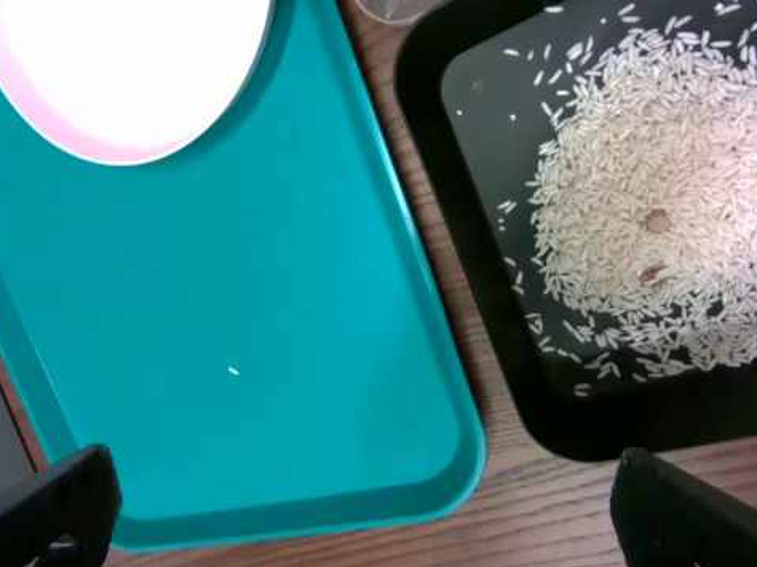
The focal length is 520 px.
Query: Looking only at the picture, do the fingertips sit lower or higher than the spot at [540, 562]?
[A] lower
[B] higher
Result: B
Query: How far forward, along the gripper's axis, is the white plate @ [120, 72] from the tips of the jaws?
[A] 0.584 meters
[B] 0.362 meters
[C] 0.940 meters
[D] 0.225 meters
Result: D
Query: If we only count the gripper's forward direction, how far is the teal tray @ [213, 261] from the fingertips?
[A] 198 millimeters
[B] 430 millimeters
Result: A
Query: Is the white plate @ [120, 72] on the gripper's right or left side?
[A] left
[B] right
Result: A
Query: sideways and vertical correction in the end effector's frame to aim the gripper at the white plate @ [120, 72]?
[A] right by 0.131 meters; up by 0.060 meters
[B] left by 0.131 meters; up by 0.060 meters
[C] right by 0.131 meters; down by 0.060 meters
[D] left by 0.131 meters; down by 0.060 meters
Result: B
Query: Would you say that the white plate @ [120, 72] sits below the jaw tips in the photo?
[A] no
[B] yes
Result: A
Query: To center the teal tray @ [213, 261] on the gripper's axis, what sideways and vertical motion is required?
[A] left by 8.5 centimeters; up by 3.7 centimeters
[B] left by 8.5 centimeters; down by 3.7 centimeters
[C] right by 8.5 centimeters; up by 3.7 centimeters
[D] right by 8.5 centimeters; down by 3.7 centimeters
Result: B
